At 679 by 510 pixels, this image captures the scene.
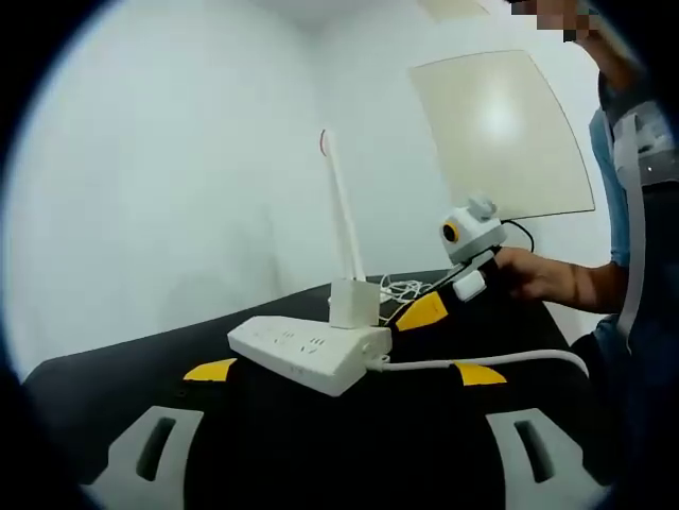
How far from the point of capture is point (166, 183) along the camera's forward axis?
42.0 cm

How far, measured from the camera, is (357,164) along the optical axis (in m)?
0.902

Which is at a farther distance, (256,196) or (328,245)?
(328,245)

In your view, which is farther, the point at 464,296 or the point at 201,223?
the point at 201,223

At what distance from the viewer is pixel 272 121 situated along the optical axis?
0.734 metres

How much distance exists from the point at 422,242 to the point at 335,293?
64.4cm

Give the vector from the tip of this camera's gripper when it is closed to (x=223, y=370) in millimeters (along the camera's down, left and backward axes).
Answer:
(-1, 53, 41)

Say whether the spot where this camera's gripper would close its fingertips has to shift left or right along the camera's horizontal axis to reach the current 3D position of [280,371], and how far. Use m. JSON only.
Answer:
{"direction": "left", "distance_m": 0.060}

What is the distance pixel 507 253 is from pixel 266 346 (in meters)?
0.290

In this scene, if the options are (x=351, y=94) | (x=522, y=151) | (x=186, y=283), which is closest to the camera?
(x=186, y=283)

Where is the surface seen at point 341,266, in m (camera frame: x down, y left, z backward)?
(0.018, 0.017, -1.007)

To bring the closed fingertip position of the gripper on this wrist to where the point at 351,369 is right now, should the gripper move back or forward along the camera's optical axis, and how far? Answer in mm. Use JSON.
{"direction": "forward", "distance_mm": 49}

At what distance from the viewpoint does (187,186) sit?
0.475 m

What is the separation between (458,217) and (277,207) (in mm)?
641

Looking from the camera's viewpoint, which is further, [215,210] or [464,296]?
[215,210]

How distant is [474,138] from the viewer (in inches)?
24.59

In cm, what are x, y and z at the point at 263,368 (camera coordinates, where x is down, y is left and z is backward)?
(11.8, 9.1, -21.9)

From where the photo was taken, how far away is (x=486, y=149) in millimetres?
609

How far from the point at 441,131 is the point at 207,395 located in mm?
929

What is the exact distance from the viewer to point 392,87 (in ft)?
2.473

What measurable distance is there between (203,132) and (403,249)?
828mm

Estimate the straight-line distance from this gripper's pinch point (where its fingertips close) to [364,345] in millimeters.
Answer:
75

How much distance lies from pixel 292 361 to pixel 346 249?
1.192 feet

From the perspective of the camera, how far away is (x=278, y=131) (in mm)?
762

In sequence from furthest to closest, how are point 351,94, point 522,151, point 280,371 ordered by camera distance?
point 351,94 → point 522,151 → point 280,371

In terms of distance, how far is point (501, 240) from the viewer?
228 millimetres

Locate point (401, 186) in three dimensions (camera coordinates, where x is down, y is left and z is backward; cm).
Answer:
(-29.2, -21.9, -81.2)
